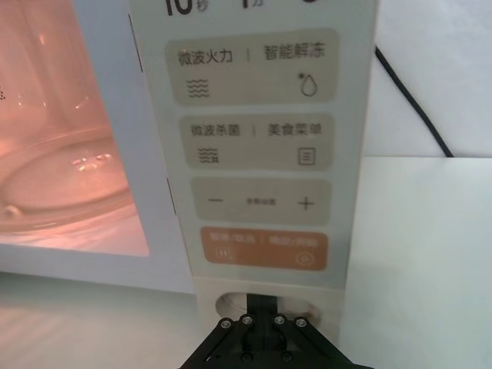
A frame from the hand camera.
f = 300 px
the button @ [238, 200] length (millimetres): 58
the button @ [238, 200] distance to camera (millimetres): 130
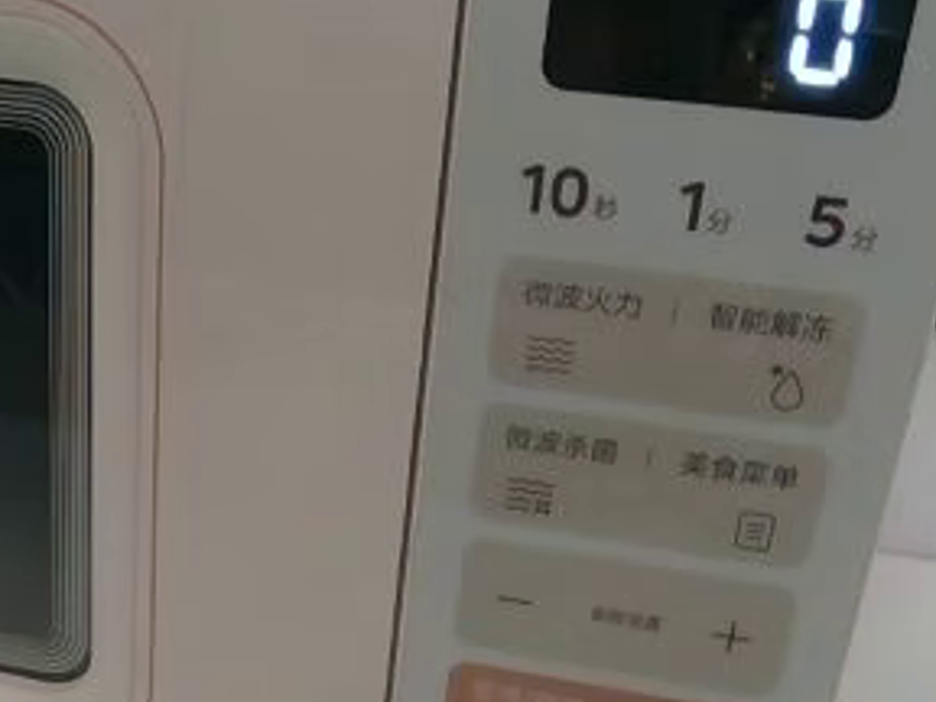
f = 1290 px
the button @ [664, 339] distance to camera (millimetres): 211
